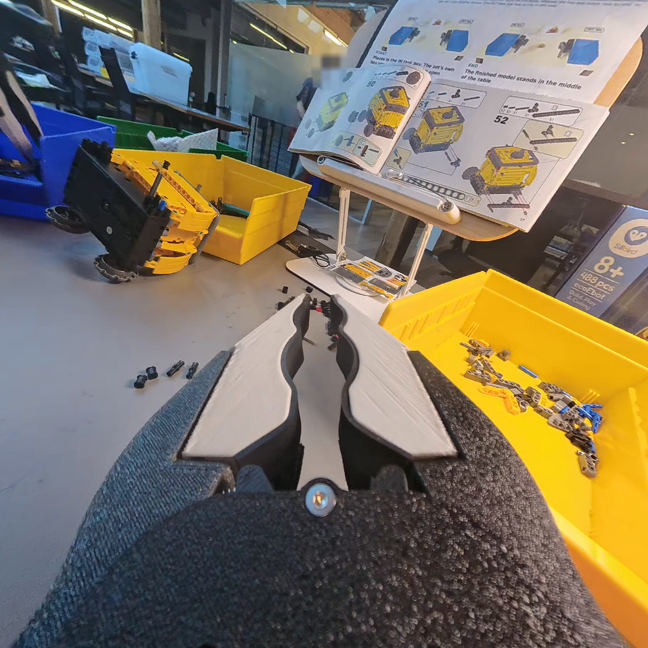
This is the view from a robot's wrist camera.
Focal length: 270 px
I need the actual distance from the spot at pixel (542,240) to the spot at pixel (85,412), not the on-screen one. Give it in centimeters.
around 224.2 centimeters
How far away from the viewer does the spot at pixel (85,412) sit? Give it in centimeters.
around 18.1 centimeters
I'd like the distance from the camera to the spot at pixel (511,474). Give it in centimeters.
around 6.0 centimeters
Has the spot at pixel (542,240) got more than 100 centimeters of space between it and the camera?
yep
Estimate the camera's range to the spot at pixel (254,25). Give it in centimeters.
around 465.1 centimeters
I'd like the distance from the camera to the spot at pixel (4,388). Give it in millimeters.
around 180 millimeters
